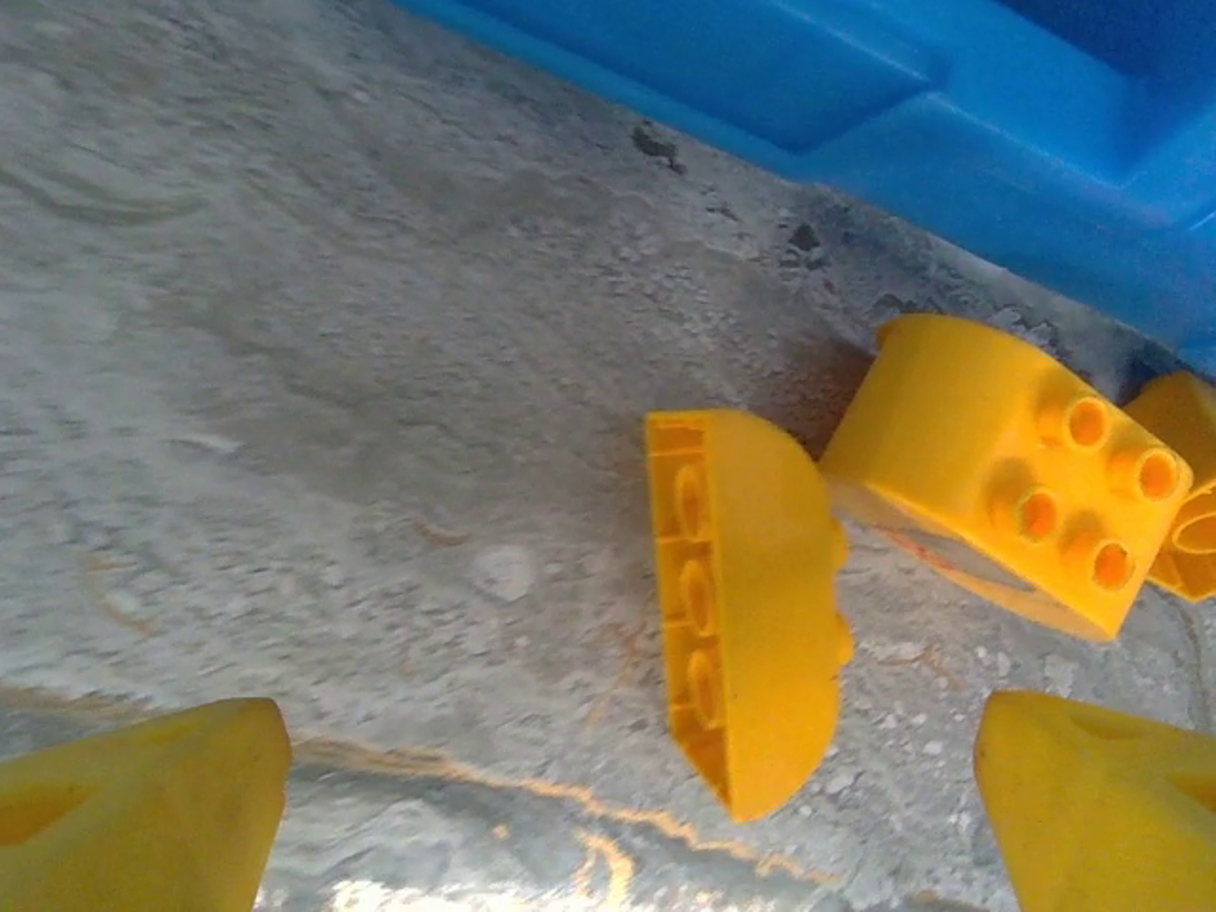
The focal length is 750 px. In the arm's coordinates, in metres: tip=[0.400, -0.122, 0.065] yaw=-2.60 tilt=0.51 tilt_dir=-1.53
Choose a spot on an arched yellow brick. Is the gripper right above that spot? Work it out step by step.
Arched yellow brick: at (751, 608)
Where the gripper would land: (563, 646)
Gap right in the image ≈ 0.022 m
Gap up in the image ≈ 0.012 m
Image right, in the arm's axes = (cos(yaw), sin(yaw)) = (cos(-2.60), sin(-2.60)) = (-0.857, -0.516)
Image up, in the arm's axes = (-sin(yaw), cos(yaw)) = (0.516, -0.857)
Move = gap right × image right + gap up × image up = 0.022 × (-0.857, -0.516) + 0.012 × (0.516, -0.857) = (-0.013, -0.022) m
Goal = tip + move = (0.400, -0.122) + (-0.013, -0.022) = (0.387, -0.144) m
Distance to move = √((-0.013)² + (-0.022)²) = 0.026 m
Lined up (within 0.02 m)? 0.026 ≥ 0.02, so no
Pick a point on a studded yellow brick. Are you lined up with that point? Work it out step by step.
Studded yellow brick: at (1007, 477)
Where the gripper would land: (563, 646)
Gap right in the image ≈ 0.062 m
Gap up in the image ≈ 0.031 m
Image right, in the arm's axes = (cos(yaw), sin(yaw)) = (cos(-2.60), sin(-2.60)) = (-0.857, -0.516)
Image up, in the arm's axes = (-sin(yaw), cos(yaw)) = (0.516, -0.857)
Move = gap right × image right + gap up × image up = 0.062 × (-0.857, -0.516) + 0.031 × (0.516, -0.857) = (-0.037, -0.059) m
Goal = tip + move = (0.400, -0.122) + (-0.037, -0.059) = (0.363, -0.181) m
Distance to move = √((-0.037)² + (-0.059)²) = 0.070 m
Lined up (within 0.02 m)? 0.070 ≥ 0.02, so no
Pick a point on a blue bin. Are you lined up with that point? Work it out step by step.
Blue bin: at (912, 95)
Where the gripper would land: (563, 646)
Gap right in the image ≈ 0.034 m
Gap up in the image ≈ 0.079 m
Image right, in the arm's axes = (cos(yaw), sin(yaw)) = (cos(-2.60), sin(-2.60)) = (-0.857, -0.516)
Image up, in the arm's axes = (-sin(yaw), cos(yaw)) = (0.516, -0.857)
Move = gap right × image right + gap up × image up = 0.034 × (-0.857, -0.516) + 0.079 × (0.516, -0.857) = (0.012, -0.085) m
Goal = tip + move = (0.400, -0.122) + (0.012, -0.085) = (0.412, -0.207) m
Distance to move = √(0.012² + (-0.085)²) = 0.086 m
Lined up (within 0.02 m)? 0.086 ≥ 0.02, so no
